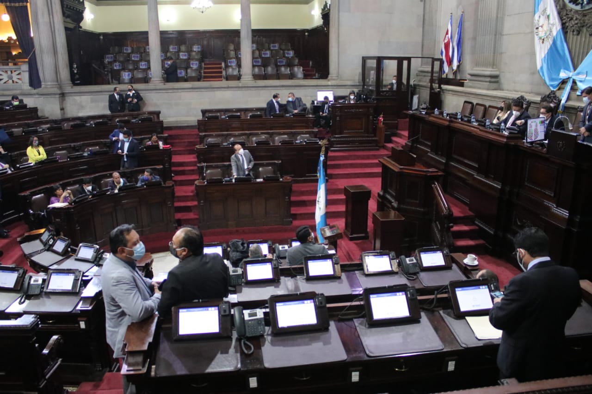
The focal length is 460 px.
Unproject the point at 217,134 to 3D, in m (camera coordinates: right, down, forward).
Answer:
(-1.78, -1.42, 10.46)

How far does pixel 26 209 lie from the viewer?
23.6 ft

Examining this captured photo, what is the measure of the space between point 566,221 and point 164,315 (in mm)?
4648

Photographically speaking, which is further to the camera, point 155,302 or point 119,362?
point 119,362

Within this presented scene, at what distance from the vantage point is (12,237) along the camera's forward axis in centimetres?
727

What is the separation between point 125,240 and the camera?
3.02 m

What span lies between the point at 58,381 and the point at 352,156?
8.77 m

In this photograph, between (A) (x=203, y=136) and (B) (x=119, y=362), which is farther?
(A) (x=203, y=136)

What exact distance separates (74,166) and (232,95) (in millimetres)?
6277

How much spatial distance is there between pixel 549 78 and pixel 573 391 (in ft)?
27.0

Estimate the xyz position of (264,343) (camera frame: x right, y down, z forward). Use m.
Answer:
(-0.20, 0.94, 2.95)

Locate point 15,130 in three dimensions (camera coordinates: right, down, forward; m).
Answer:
(-6.16, -1.46, 10.18)

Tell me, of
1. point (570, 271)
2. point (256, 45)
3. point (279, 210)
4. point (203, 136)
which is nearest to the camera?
point (570, 271)

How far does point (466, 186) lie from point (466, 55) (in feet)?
17.7

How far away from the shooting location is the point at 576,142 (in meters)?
5.11

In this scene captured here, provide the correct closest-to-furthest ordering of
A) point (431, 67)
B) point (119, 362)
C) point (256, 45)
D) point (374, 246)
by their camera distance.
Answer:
point (119, 362) < point (374, 246) < point (431, 67) < point (256, 45)

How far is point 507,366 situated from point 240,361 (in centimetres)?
157

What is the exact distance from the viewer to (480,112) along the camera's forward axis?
33.0 feet

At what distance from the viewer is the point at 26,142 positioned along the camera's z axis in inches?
393

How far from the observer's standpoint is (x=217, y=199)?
845cm

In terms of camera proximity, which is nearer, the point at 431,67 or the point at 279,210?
the point at 279,210

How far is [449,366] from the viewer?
9.83 ft

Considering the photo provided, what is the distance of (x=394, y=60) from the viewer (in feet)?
47.8
